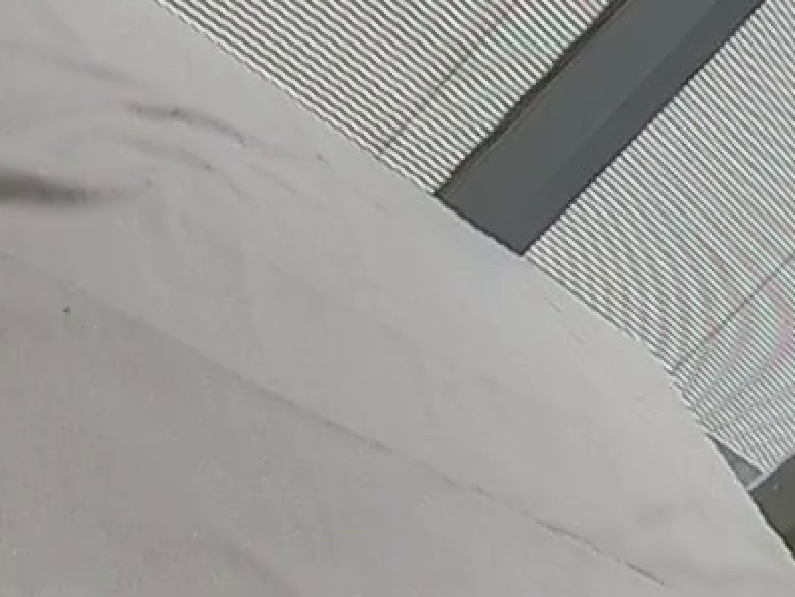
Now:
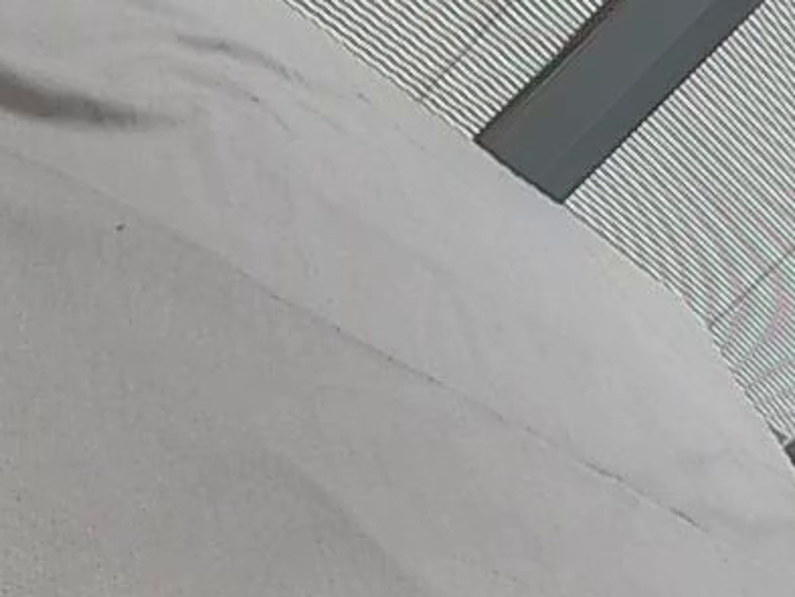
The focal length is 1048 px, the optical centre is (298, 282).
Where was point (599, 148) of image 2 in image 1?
[565, 192]
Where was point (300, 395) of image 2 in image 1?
[247, 472]
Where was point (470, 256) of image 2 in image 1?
[426, 317]
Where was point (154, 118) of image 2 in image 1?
[105, 194]
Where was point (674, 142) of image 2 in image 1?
[633, 192]
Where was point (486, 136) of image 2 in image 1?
[448, 188]
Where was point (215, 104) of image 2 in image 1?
[167, 175]
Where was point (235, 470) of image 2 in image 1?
[180, 552]
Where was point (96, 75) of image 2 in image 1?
[46, 153]
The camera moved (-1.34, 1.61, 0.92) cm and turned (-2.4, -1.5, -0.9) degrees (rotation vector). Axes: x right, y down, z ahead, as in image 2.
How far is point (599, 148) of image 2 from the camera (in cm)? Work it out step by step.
In image 1: (565, 192)
Lens distortion: too large to triangulate
Estimated depth ≈ 146.5 cm
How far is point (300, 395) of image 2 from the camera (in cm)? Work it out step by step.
In image 1: (247, 472)
Lens distortion: small
Corrected for the turn = (247, 472) rotated by (2.4, 1.5, 0.9) degrees = (272, 426)
Shift in y = 426 - 395 = 31 px
Pixels from centre = 426 - 282 = 144 px
Depth = (focal length · move down - pixels from centre · move ahead) / shift = (1048 · 1.61 - 144 · 0.92) / 31 = (1687.28 - 132.48) / 31 = 1554.8 / 31 = 50.2 cm
